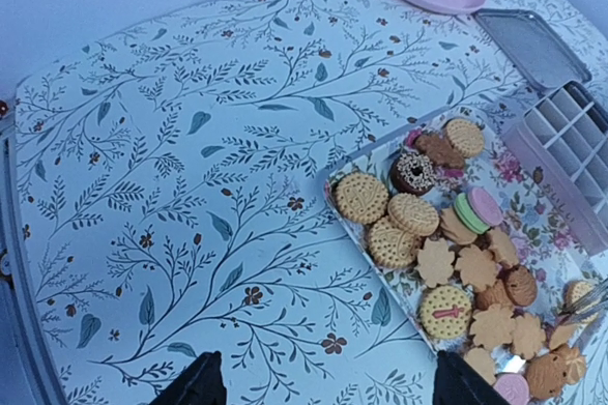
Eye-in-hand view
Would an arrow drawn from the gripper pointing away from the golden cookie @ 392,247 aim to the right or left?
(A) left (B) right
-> (A) left
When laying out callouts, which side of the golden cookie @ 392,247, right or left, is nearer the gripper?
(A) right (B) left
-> (B) left
